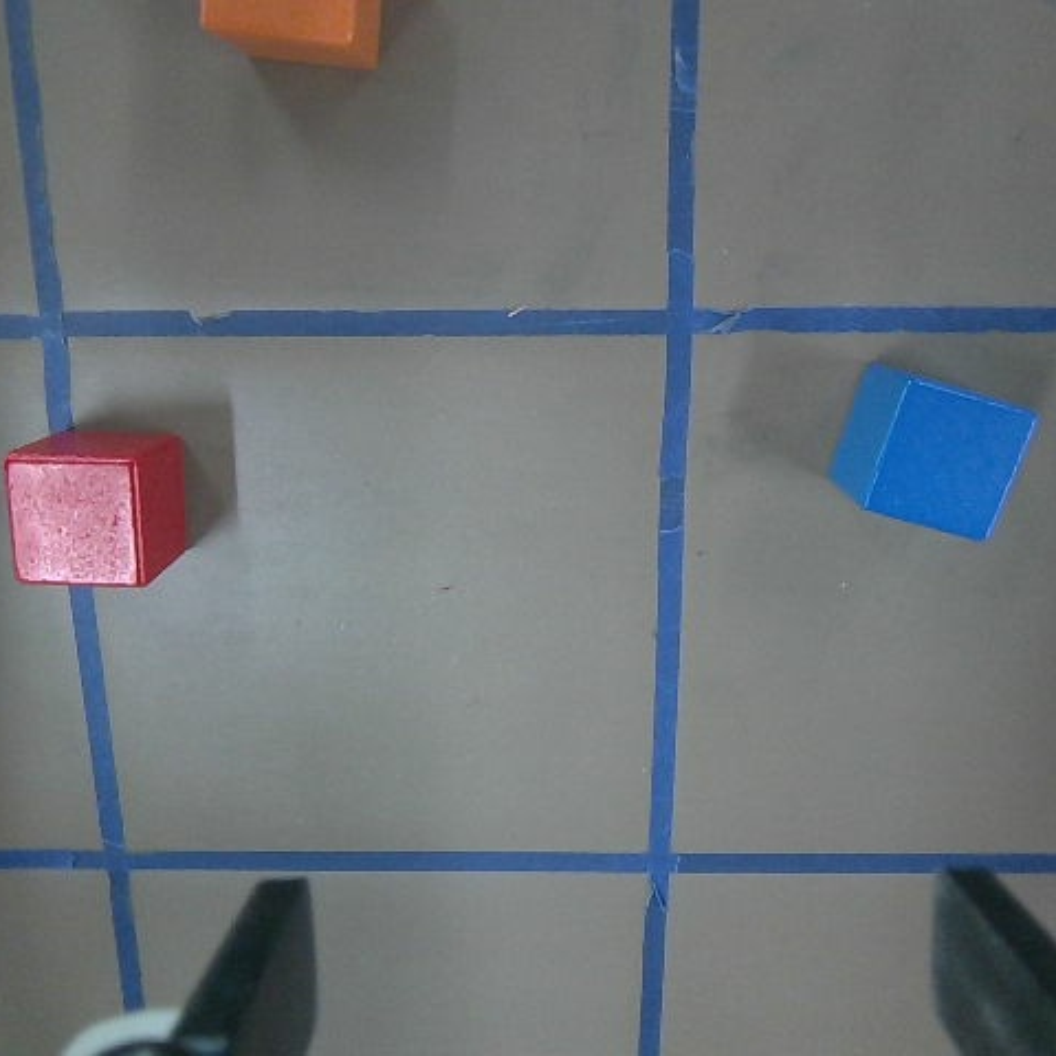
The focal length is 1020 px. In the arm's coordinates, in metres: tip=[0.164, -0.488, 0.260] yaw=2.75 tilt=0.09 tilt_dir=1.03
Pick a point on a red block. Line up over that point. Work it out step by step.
Red block: pixel (93, 496)
Where the gripper would land: (579, 541)
Error right in the picture ≈ -0.174 m
Error up in the picture ≈ 0.032 m
Picture right, in the arm's axes = (cos(yaw), sin(yaw)) = (cos(2.75), sin(2.75)) = (-0.924, 0.382)
Picture up, in the arm's axes = (-sin(yaw), cos(yaw)) = (-0.382, -0.924)
Move = error right × picture right + error up × picture up = -0.174 × (-0.924, 0.382) + 0.032 × (-0.382, -0.924) = (0.149, -0.096) m
Target = tip + move = (0.164, -0.488) + (0.149, -0.096) = (0.313, -0.584) m
Length of the move = √(0.149² + (-0.096)²) = 0.177 m
Lined up before the move (within 0.02 m)? 0.177 ≥ 0.02, so no
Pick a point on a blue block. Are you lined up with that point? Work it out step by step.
Blue block: pixel (929, 456)
Where the gripper would land: (579, 541)
Error right in the picture ≈ 0.122 m
Error up in the picture ≈ 0.040 m
Picture right, in the arm's axes = (cos(yaw), sin(yaw)) = (cos(2.75), sin(2.75)) = (-0.924, 0.382)
Picture up, in the arm's axes = (-sin(yaw), cos(yaw)) = (-0.382, -0.924)
Move = error right × picture right + error up × picture up = 0.122 × (-0.924, 0.382) + 0.040 × (-0.382, -0.924) = (-0.128, 0.010) m
Target = tip + move = (0.164, -0.488) + (-0.128, 0.010) = (0.036, -0.478) m
Length of the move = √((-0.128)² + 0.010²) = 0.128 m
Lined up (within 0.02 m)? 0.128 ≥ 0.02, so no
